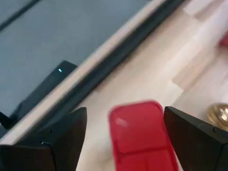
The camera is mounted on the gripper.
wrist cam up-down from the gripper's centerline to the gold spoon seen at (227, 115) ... Down: 3.8 cm
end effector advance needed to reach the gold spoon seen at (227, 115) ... 6.2 cm
